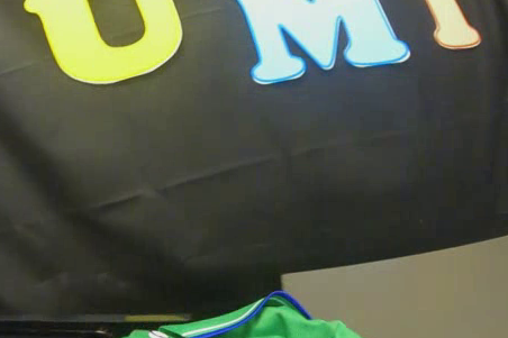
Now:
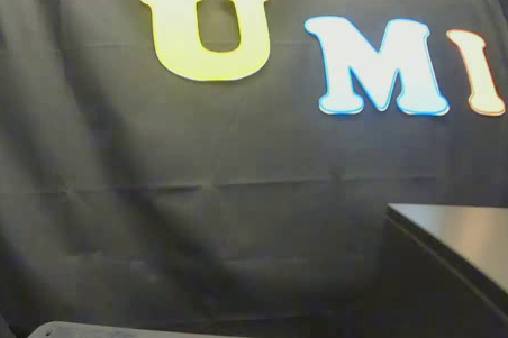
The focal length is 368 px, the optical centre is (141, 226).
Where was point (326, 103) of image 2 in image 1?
[260, 73]
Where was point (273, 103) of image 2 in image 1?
[199, 87]
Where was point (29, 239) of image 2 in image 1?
[1, 275]
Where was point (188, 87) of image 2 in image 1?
[102, 93]
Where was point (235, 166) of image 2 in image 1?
[173, 167]
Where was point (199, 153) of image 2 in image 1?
[132, 161]
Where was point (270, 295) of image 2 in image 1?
[243, 283]
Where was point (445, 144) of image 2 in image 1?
[412, 92]
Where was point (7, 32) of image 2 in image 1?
out of view
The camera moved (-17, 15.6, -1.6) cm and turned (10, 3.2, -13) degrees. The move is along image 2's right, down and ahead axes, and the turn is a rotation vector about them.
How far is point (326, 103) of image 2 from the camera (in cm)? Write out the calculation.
In image 1: (260, 73)
Lens distortion: too large to triangulate
Depth by eye ≈ 73.2 cm
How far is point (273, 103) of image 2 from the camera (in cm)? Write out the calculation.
In image 1: (199, 87)
Lens distortion: too large to triangulate
Depth by eye ≈ 75.6 cm
